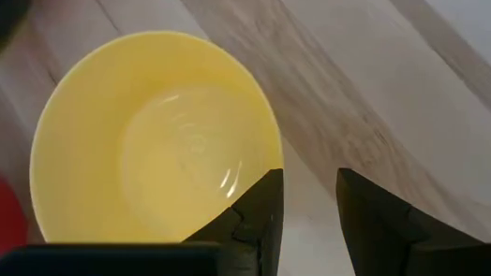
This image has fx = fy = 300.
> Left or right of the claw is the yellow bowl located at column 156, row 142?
To center on the yellow bowl, the arm must translate left.
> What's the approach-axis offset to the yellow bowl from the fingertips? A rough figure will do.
In the gripper's forward direction, the gap from the tips to the yellow bowl measures 2 inches.
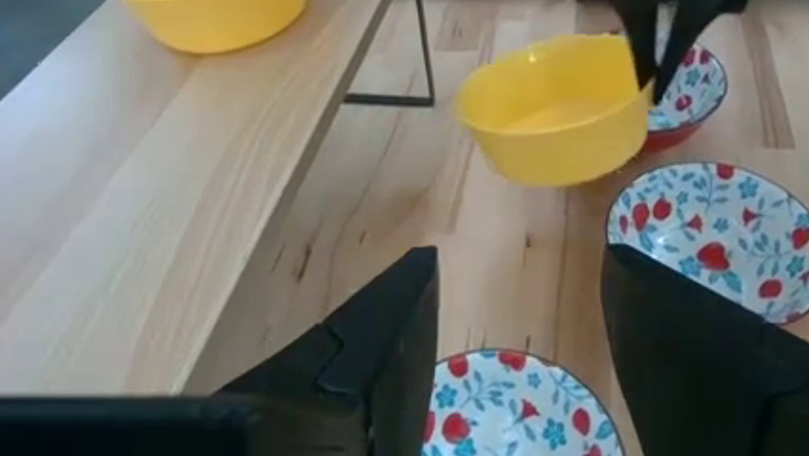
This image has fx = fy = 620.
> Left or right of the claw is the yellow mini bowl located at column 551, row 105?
To center on the yellow mini bowl located at column 551, row 105, the arm must translate right.
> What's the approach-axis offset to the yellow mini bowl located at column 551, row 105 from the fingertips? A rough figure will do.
In the gripper's forward direction, the gap from the tips to the yellow mini bowl located at column 551, row 105 measures 12 inches.
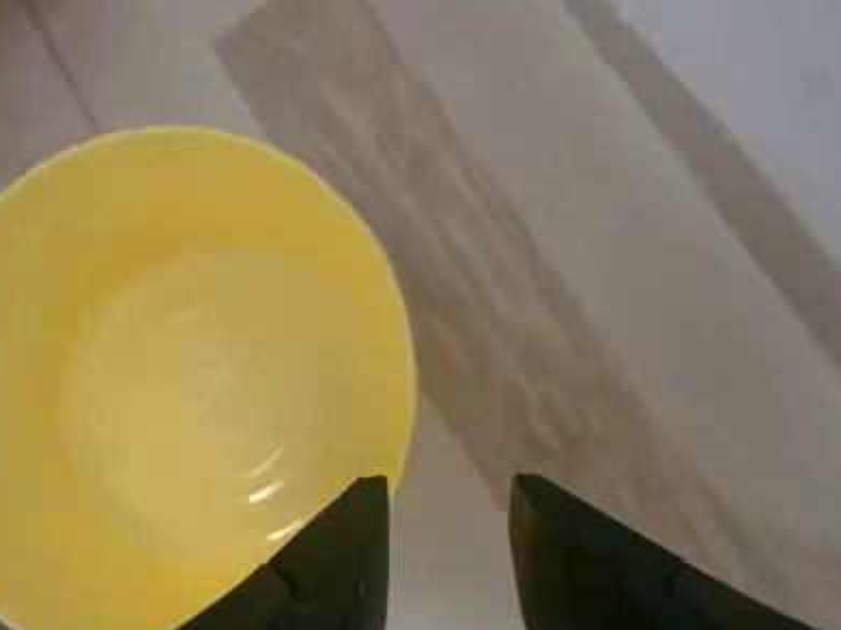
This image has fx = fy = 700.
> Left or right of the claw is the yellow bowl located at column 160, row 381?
To center on the yellow bowl, the arm must translate left.
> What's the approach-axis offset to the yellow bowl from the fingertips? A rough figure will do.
In the gripper's forward direction, the gap from the tips to the yellow bowl measures 3 inches.
